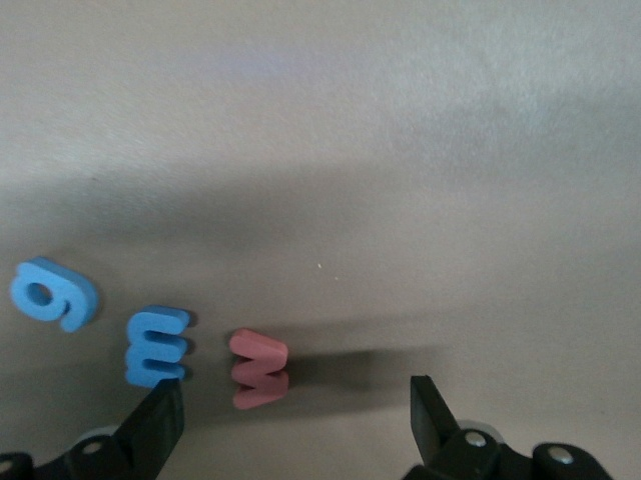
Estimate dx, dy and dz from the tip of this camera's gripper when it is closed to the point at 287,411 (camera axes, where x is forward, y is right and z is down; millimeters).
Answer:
(18, -6, 20)

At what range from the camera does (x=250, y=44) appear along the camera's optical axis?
146 mm

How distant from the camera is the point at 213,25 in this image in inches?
5.70

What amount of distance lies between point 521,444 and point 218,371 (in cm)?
14.6

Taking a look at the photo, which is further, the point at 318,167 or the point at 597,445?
the point at 597,445

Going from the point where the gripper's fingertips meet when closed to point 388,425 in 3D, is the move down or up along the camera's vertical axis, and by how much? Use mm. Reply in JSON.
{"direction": "down", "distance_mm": 27}

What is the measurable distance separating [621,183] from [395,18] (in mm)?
110

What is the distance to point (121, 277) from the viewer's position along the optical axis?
16.9 cm

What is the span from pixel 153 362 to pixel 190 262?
0.168 ft

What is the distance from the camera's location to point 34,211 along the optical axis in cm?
16.4

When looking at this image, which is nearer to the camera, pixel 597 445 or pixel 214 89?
pixel 214 89

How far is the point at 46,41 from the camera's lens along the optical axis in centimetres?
14.8

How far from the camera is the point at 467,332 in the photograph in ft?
0.56

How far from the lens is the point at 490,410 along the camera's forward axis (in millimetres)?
178

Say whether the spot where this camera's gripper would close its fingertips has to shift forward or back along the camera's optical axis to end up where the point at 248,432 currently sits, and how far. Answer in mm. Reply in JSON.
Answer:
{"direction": "forward", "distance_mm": 22}

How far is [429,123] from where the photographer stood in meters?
0.15

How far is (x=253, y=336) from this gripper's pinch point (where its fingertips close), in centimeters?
2.7

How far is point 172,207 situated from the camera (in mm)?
161

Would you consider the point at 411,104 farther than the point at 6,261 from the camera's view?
No

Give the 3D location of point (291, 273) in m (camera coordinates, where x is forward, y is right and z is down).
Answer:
(0.166, -0.013, 0.014)

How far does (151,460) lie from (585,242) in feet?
0.59

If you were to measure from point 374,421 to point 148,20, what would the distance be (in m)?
0.19

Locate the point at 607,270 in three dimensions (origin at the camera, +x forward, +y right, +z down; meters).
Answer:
(0.161, 0.120, 0.012)

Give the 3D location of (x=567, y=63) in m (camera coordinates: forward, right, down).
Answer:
(0.144, 0.092, -0.067)

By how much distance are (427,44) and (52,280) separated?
0.588ft
